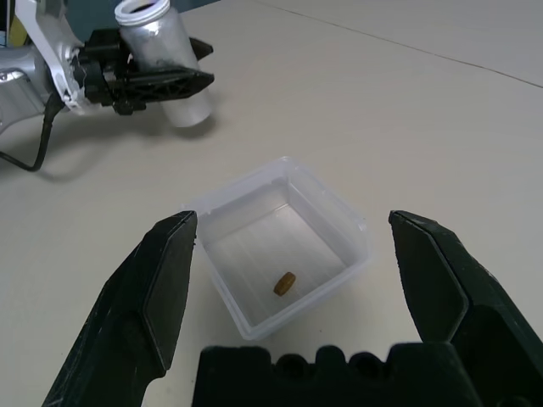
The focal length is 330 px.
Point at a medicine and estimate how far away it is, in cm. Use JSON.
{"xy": [283, 284], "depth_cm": 23.6}
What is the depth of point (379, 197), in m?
0.285
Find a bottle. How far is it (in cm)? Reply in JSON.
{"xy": [164, 58], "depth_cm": 29.2}
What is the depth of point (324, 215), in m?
0.269
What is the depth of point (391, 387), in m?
0.054
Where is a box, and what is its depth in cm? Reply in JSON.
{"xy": [283, 246], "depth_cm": 26.9}
